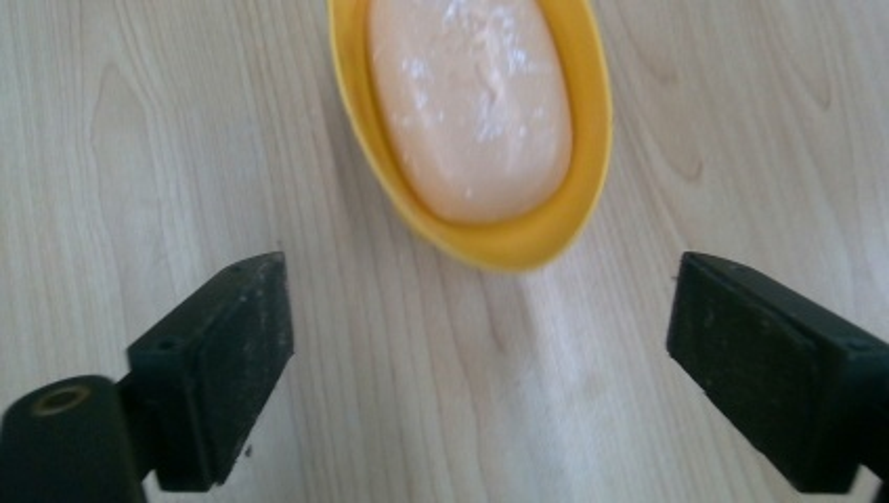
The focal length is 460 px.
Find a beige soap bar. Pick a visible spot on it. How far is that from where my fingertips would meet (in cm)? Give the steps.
Where the fingertips would meet: pixel (479, 277), depth ≈ 11.2 cm
Beige soap bar: pixel (468, 68), depth ≈ 13.5 cm
Forward = object depth - fingertip depth = 13.5 - 11.2 = 2.3 cm
Right of the fingertips ≈ -0.1 cm
Down from the fingertips ≈ -6.1 cm
Distance = √(forward² + right² + down²) = √(2.3² + (-0.1)² + (-6.1)²) = 6.5 cm
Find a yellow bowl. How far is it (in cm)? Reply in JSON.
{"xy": [514, 246], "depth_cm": 13.7}
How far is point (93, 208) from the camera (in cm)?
17.9
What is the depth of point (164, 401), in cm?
6.3
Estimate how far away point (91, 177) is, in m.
0.180
